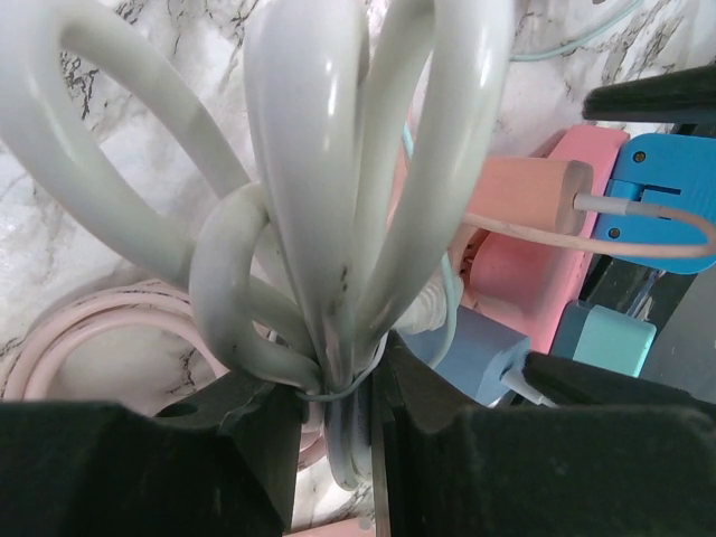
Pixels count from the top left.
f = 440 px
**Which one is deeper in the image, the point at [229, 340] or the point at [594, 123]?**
the point at [594, 123]

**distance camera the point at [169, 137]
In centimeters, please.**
~16.6 cm

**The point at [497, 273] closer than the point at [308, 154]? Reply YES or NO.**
NO

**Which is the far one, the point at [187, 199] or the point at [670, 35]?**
the point at [670, 35]

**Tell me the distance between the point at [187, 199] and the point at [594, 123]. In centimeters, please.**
~24.2 cm

